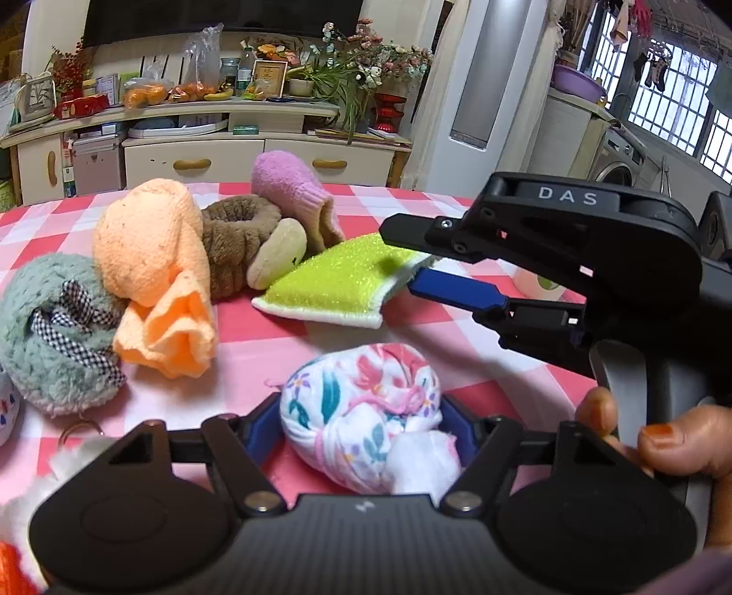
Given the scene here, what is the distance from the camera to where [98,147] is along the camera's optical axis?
795mm

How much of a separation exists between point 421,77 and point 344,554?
5.113 feet

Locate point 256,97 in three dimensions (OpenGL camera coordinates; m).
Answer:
(-0.386, 0.799, -0.988)

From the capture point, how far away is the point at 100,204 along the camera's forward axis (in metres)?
0.269

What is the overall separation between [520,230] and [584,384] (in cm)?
17.8

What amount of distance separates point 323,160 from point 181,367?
1229mm

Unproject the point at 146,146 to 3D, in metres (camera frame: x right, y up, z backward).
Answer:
(-0.750, 0.603, -0.887)

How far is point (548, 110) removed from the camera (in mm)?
1393

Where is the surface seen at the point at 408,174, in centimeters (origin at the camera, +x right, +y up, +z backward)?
(18.4, 61.5, -133.6)

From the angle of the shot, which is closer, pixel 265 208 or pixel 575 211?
pixel 575 211

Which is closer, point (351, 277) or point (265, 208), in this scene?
point (351, 277)

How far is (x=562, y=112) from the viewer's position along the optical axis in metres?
1.321

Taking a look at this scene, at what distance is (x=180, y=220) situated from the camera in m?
0.145

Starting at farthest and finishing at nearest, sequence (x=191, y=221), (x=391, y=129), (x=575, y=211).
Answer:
(x=391, y=129) > (x=191, y=221) > (x=575, y=211)

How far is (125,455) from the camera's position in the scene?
0.214ft

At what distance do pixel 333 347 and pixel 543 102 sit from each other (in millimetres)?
1479

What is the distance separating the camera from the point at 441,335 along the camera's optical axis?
0.224 meters

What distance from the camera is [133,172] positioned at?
0.924 meters

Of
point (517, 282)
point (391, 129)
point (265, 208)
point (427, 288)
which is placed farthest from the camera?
point (391, 129)

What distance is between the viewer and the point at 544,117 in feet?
4.696

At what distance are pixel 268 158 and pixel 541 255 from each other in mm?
191

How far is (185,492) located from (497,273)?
1.032ft

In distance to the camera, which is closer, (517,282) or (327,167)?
(517,282)
